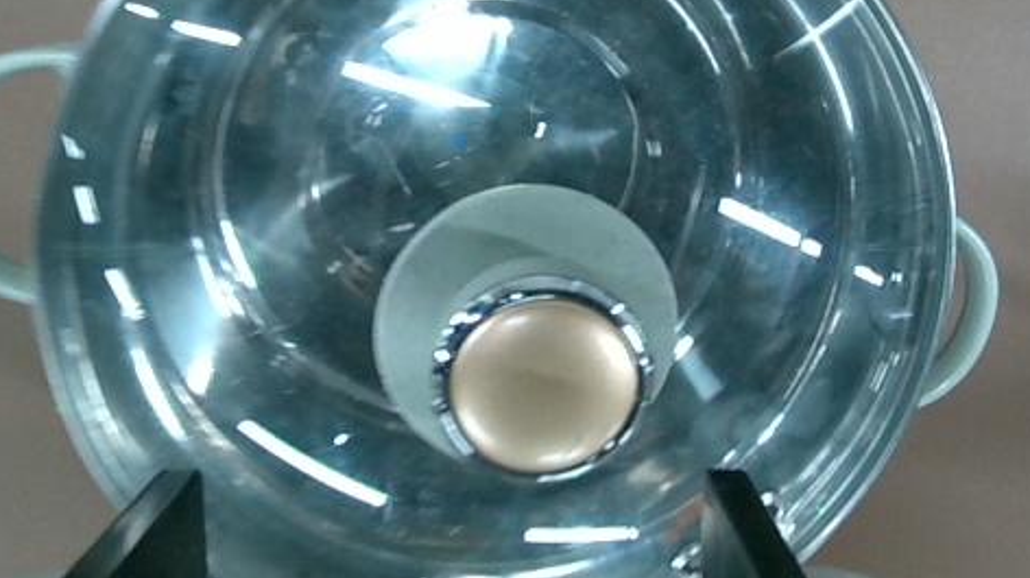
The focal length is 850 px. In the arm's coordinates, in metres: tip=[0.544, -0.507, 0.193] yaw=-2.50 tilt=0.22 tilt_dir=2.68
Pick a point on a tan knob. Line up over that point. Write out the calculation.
Tan knob: pixel (542, 378)
Spot straight below the gripper: (454, 465)
Error right in the picture ≈ 0.018 m
Error up in the picture ≈ 0.020 m
Picture right, in the arm's axes = (cos(yaw), sin(yaw)) = (cos(-2.50), sin(-2.50)) = (-0.801, -0.598)
Picture up, in the arm's axes = (-sin(yaw), cos(yaw)) = (0.598, -0.801)
Move = error right · picture right + error up · picture up = 0.018 · (-0.801, -0.598) + 0.020 · (0.598, -0.801) = (-0.002, -0.027) m
Target = tip + move = (0.544, -0.507) + (-0.002, -0.027) = (0.542, -0.534) m
Distance to move = √((-0.002)² + (-0.027)²) = 0.027 m
Lined up before moving (within 0.02 m)? 0.027 ≥ 0.02, so no
